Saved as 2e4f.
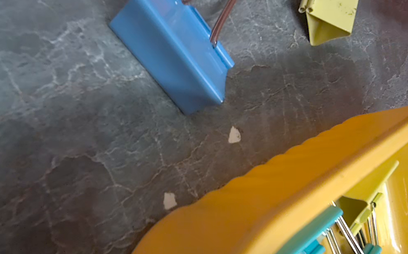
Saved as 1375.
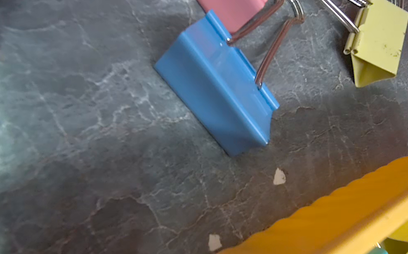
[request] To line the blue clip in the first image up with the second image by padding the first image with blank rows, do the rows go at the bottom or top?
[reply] top
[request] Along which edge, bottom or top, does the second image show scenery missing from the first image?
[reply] top
